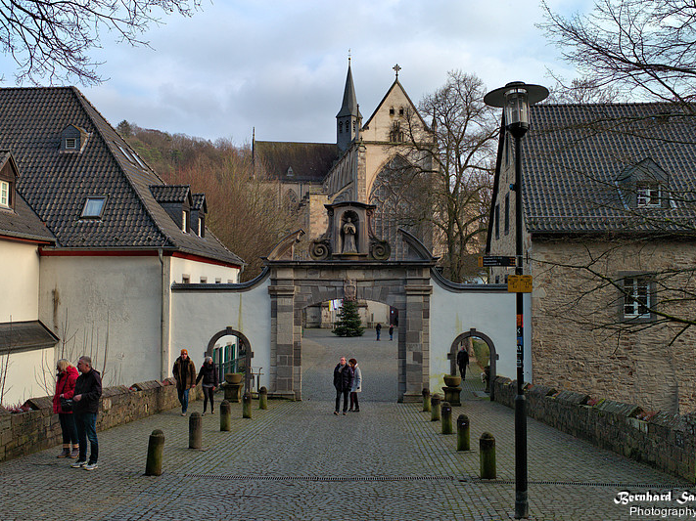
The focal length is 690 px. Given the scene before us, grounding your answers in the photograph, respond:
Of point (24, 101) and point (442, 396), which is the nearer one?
point (442, 396)

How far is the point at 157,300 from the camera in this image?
68.4ft

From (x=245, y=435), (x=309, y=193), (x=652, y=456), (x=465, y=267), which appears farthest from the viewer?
(x=309, y=193)

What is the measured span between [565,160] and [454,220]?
958 centimetres

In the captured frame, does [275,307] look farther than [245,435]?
Yes

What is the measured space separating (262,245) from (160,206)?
15.6m

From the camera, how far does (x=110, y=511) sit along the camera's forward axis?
7227 mm

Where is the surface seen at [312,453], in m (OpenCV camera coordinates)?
(-0.58, 3.18, 11.40)

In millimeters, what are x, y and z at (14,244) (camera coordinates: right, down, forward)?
(-9408, -441, 19429)

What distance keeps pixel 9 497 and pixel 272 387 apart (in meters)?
13.5

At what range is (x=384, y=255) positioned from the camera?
846 inches

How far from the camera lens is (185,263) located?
2206 cm

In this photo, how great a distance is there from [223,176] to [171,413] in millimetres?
26950

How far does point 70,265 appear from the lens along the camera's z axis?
68.7 ft

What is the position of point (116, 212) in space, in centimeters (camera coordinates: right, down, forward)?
(-717, -149, 2142)

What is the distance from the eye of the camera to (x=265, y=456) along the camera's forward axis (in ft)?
35.8

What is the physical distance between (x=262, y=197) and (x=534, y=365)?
24900 mm

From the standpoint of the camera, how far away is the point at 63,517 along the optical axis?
6935 mm

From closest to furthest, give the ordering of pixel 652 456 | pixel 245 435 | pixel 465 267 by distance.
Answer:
pixel 652 456, pixel 245 435, pixel 465 267

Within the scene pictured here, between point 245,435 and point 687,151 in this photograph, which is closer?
point 245,435

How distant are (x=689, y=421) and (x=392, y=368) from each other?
902 inches

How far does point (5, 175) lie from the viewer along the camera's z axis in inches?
777

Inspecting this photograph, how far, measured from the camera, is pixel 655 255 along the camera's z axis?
67.0 feet
